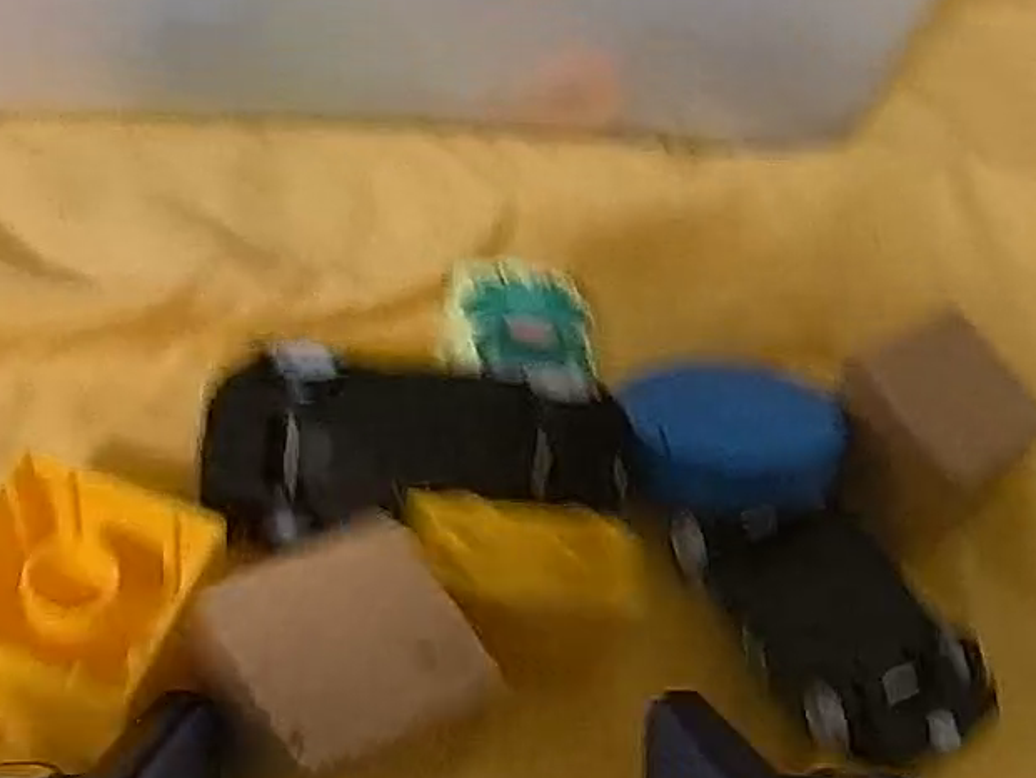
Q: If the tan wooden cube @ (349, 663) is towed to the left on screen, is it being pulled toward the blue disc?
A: no
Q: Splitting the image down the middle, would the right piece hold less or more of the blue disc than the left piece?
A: more
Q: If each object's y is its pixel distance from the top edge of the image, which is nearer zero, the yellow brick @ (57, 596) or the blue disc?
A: the blue disc
